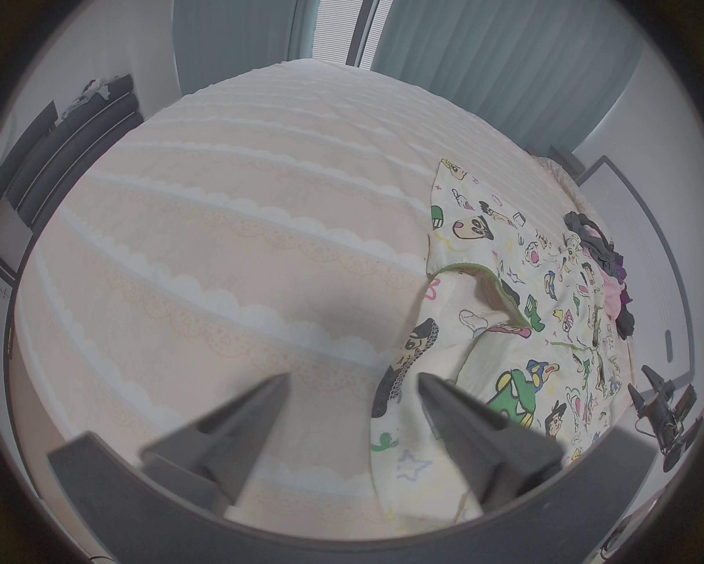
Camera distance of the surface at (x=226, y=309)?
[1] 6.3 cm
[2] 10.0 cm
[3] 4.0 cm
[4] 2.5 cm
2

Check which of the surface at (x=308, y=263) and the surface at (x=492, y=172) is farther from the camera.
[1] the surface at (x=492, y=172)
[2] the surface at (x=308, y=263)
1

What's the depth of the surface at (x=286, y=224) in this frame?
[1] 7.8 cm
[2] 13.6 cm
2

